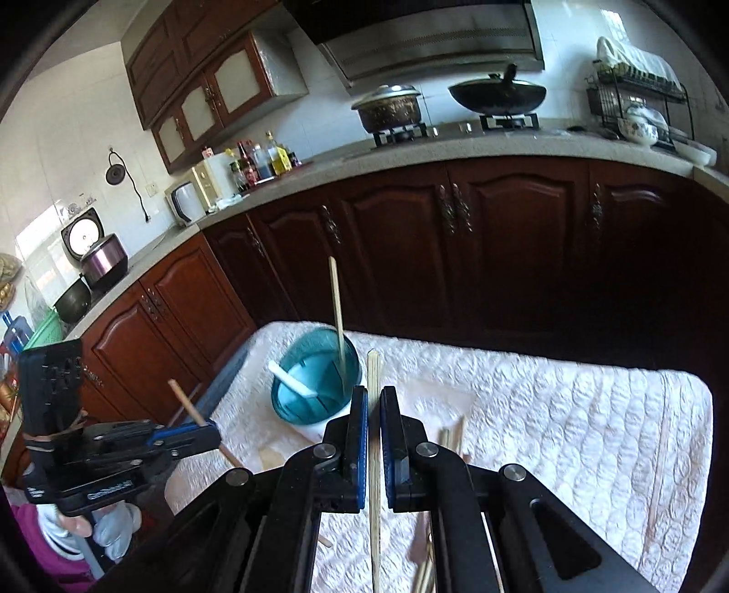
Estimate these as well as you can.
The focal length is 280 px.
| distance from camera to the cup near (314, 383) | 38.0 centimeters |
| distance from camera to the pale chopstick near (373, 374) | 11.6 centimeters |
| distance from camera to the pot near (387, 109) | 72.5 centimeters |
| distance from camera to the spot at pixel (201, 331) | 127.0 centimeters |
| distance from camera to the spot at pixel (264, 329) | 59.4 centimeters |
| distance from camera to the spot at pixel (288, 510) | 5.5 centimeters |
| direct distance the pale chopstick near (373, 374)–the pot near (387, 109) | 94.9 centimeters |
